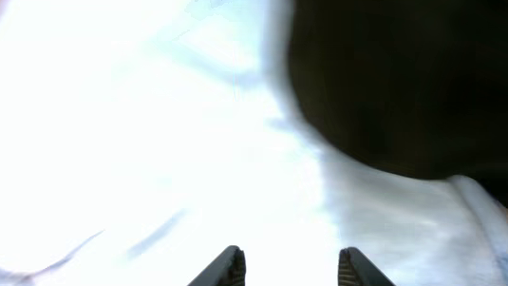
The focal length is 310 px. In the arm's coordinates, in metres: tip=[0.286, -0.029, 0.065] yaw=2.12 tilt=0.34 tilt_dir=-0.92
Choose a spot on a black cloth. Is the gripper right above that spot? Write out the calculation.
Black cloth: pixel (442, 68)
Going straight down, the gripper lands at: (339, 157)
Error right in the image ≈ 0.038 m
Error up in the image ≈ 0.048 m
Image right, in the arm's axes = (cos(yaw), sin(yaw)) = (cos(2.12), sin(2.12)) = (-0.522, 0.853)
Image up, in the arm's axes = (-sin(yaw), cos(yaw)) = (-0.853, -0.522)
Move = error right * image right + error up * image up = 0.038 * (-0.522, 0.853) + 0.048 * (-0.853, -0.522) = (-0.061, 0.007) m
Target = tip + move = (0.286, -0.029) + (-0.061, 0.007) = (0.225, -0.022) m
Length of the move = sqrt((-0.061)^2 + 0.007^2) = 0.061 m
Lined up (within 0.02 m)? 0.061 >= 0.02, so no
